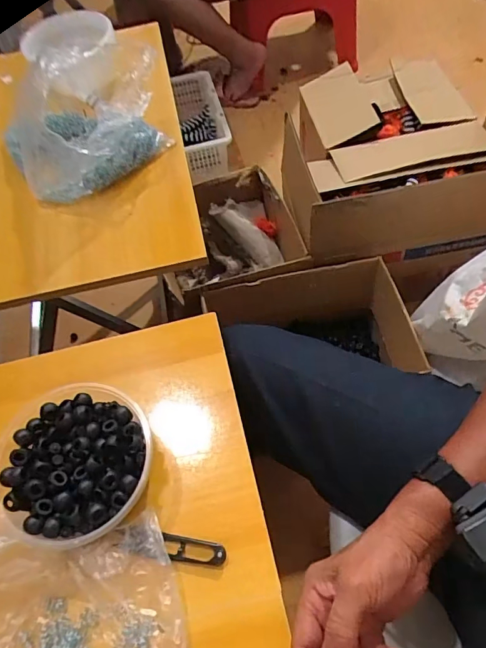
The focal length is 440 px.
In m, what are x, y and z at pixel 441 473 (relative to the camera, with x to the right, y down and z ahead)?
(0.159, 0.120, 0.341)

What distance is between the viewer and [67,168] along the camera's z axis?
637 mm

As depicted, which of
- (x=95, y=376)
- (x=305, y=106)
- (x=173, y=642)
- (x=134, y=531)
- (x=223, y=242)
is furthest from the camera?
(x=305, y=106)

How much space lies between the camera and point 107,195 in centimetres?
63.5

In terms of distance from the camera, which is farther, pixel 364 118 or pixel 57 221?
pixel 364 118

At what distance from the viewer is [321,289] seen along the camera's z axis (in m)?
0.912

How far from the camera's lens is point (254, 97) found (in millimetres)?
1545

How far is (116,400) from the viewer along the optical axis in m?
0.419

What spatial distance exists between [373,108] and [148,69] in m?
0.696

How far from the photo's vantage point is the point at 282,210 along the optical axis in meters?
1.042

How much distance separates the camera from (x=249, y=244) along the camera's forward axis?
3.382 ft

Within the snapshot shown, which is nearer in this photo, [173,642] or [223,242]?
[173,642]

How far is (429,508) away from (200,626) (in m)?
0.212

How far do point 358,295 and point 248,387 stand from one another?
20.85 inches

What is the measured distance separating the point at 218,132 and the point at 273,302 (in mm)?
663

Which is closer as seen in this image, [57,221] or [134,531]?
[134,531]

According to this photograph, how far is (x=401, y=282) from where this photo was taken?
991 mm

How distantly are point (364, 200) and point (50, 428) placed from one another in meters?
0.642

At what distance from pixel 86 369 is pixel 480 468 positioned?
15.64 inches

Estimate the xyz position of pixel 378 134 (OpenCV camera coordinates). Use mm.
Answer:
(320, -444, 1084)

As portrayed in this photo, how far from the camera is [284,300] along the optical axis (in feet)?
3.030

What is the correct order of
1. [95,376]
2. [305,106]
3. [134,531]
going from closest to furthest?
[134,531] → [95,376] → [305,106]

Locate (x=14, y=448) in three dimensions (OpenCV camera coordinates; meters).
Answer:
(-0.210, 0.115, 0.406)
